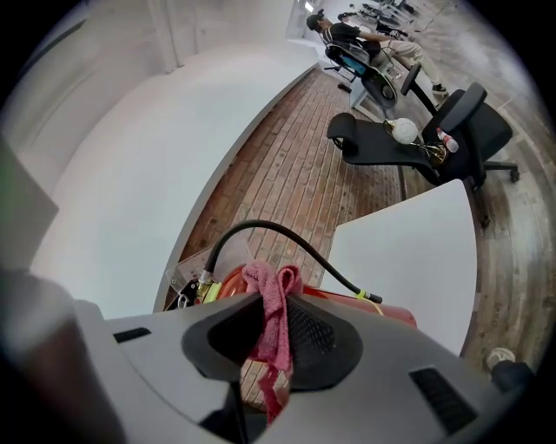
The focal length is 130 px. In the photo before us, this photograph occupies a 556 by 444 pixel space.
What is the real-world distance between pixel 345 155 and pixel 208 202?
78.1 centimetres

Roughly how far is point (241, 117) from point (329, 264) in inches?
33.77

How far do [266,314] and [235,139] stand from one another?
2.410ft

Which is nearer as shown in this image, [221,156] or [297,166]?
[221,156]

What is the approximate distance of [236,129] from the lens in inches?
23.15

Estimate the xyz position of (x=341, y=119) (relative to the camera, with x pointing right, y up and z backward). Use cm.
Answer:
(41.7, 68.0, -61.8)

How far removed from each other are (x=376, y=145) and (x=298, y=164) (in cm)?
47.6

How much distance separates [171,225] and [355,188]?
1.088 metres

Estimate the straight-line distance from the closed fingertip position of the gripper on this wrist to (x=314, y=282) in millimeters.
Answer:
621

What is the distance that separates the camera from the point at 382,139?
0.543 metres

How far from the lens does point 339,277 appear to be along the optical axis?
0.244 m

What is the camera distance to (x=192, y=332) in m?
0.044

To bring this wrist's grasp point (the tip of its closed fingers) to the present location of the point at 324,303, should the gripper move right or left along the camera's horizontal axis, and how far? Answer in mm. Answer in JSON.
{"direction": "right", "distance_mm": 43}

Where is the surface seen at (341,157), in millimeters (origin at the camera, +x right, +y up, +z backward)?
(515, 549, -865)

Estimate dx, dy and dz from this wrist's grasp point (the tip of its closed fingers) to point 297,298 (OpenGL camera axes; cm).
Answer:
(2.5, -0.1, 1.2)

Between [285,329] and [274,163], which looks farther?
[274,163]

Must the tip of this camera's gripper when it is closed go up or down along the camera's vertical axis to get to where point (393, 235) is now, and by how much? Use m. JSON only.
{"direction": "up", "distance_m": 0.032}

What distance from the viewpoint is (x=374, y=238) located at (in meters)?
0.425

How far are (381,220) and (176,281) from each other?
0.616 meters

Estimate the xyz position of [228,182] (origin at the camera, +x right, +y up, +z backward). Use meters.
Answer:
(-0.247, 0.255, -0.673)

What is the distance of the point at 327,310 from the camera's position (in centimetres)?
7.2

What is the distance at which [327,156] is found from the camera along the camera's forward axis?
0.839 metres

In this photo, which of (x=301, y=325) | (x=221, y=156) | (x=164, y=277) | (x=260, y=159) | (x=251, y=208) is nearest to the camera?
(x=301, y=325)

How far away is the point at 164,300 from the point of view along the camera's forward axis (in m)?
0.451

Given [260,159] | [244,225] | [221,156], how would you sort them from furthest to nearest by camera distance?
[260,159], [221,156], [244,225]

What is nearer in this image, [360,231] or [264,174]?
[360,231]

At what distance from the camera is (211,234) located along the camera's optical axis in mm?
607
